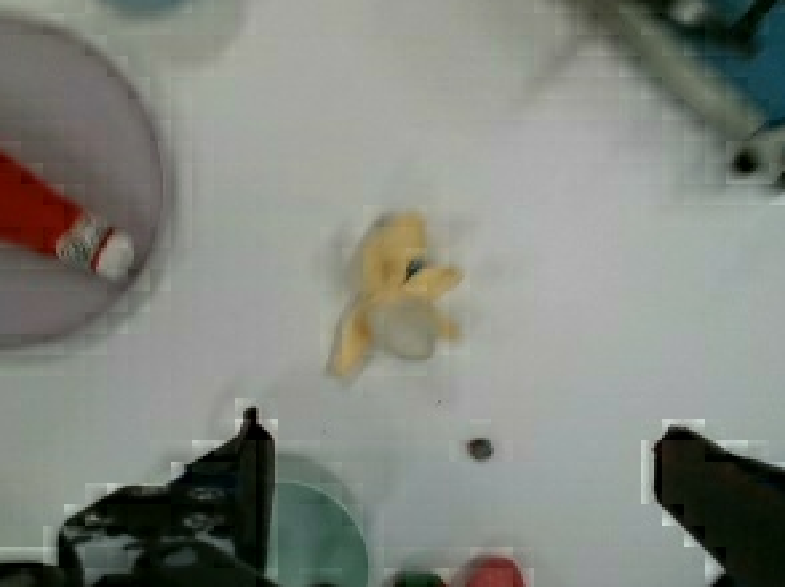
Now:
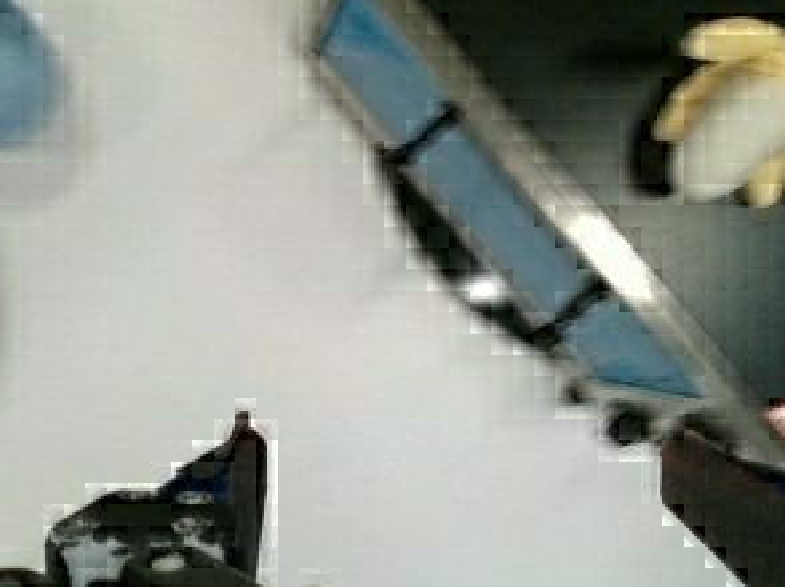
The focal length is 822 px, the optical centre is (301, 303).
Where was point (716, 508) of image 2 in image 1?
on the gripper
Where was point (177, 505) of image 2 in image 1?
on the gripper
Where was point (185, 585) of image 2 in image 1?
on the gripper
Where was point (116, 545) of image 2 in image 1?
on the gripper
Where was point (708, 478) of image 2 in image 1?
on the gripper
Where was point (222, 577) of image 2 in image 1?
on the gripper
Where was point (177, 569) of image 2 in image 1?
on the gripper
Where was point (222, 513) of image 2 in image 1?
on the gripper
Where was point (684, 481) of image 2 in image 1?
on the gripper
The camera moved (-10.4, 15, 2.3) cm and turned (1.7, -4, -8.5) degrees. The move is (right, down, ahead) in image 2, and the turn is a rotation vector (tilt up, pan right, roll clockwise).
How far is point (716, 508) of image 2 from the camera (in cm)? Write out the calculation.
Same point in image 1: it moves with the camera, so can't triangulate
Depth by eye ≈ 15.0 cm
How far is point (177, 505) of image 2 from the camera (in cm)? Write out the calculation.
Same point in image 1: it moves with the camera, so can't triangulate
Depth by eye ≈ 11.6 cm
